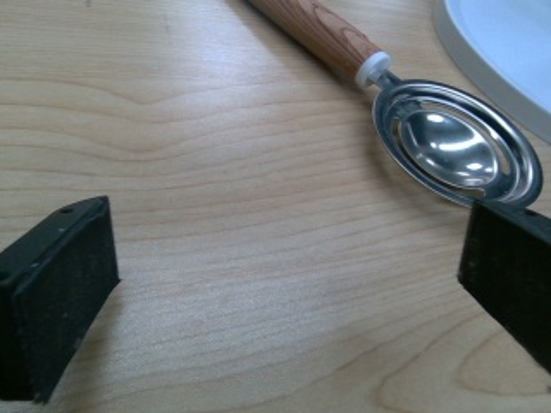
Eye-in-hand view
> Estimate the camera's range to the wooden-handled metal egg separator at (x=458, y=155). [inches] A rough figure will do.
approx. 6in
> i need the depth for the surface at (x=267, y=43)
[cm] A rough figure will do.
approx. 18cm
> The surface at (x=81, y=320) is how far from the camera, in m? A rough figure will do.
approx. 0.07m
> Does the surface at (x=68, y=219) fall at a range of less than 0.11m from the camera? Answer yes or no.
yes
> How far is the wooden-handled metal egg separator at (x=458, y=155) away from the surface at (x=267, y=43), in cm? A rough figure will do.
approx. 10cm
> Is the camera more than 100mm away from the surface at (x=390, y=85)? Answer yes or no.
yes
